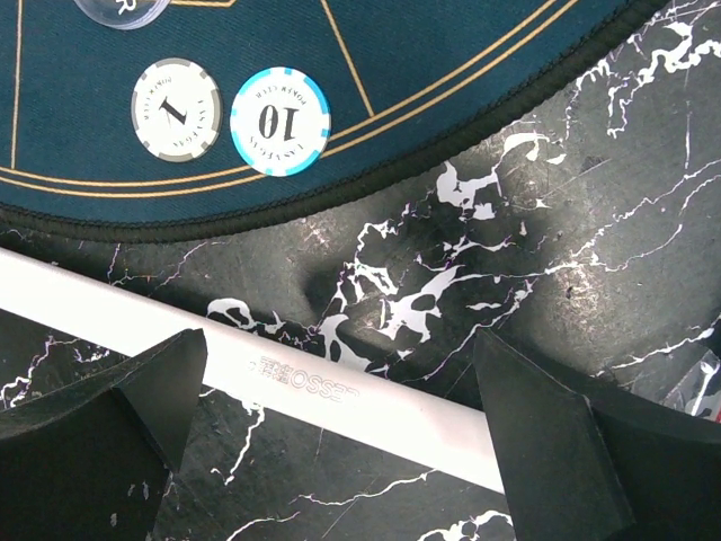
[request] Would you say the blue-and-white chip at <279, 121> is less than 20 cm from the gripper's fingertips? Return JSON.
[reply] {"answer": true}
